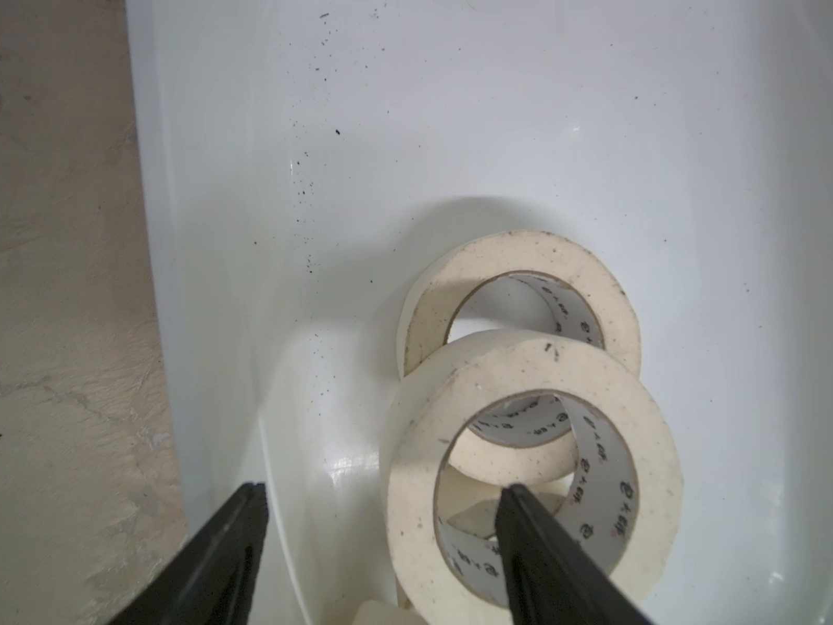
hand lateral shift for the pinched cream masking-tape roll at (618, 513) ... right 9.3 centimetres
the pinched cream masking-tape roll at (618, 513) distance from lens ... 14.1 centimetres
vertical aim offset for the pinched cream masking-tape roll at (618, 513), gripper frame ... down 4.6 centimetres
